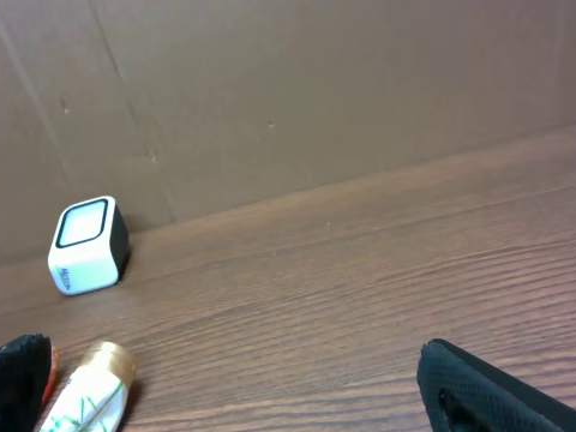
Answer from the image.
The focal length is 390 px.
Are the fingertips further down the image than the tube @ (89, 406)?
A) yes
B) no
B)
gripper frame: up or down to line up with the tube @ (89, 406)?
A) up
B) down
B)
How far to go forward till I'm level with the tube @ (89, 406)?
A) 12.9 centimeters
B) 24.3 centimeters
A)
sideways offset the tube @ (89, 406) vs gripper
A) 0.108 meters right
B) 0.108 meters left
B)
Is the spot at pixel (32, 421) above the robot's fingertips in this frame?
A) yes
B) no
B)
